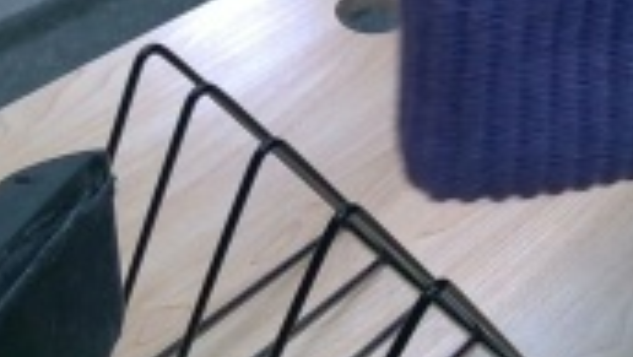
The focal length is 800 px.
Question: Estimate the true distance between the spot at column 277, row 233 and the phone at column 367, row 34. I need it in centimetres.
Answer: Can't see any phone.

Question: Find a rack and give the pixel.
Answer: column 310, row 347

